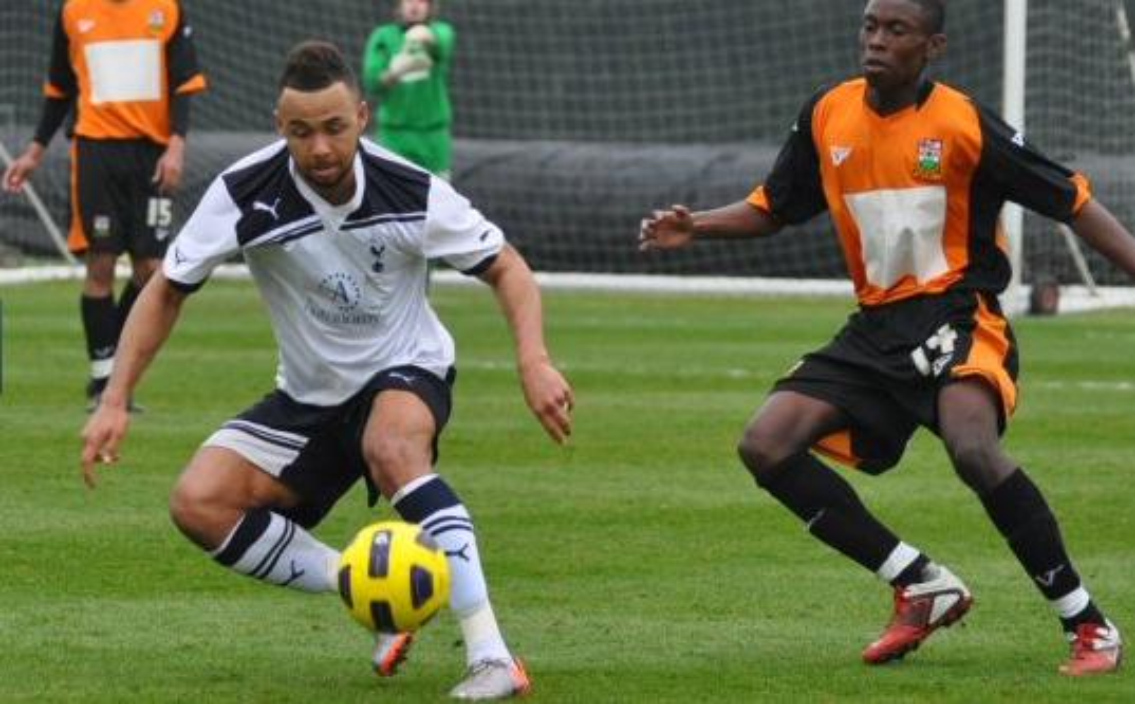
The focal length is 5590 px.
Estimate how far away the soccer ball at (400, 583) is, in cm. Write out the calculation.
Opposite edges: (393, 519), (393, 634)
Real size ≈ 26.8 cm
Size in pixels = 634 − 519 = 115 px
Depth = focal length × real size ÷ size in pixels = 5590 × 26.8 ÷ 115 = 1302.7 cm
